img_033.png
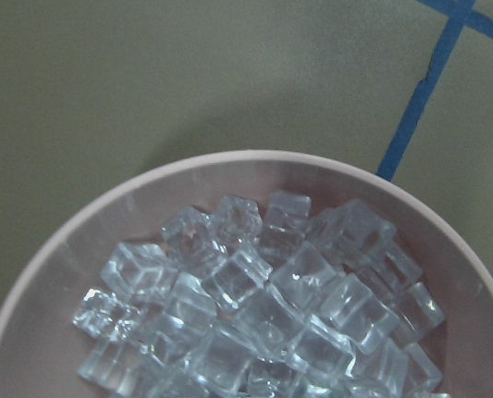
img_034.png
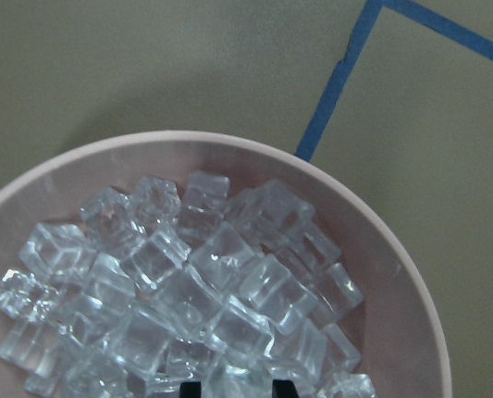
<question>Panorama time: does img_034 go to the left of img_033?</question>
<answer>No</answer>
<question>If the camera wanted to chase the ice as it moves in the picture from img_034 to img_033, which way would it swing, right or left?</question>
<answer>Right</answer>
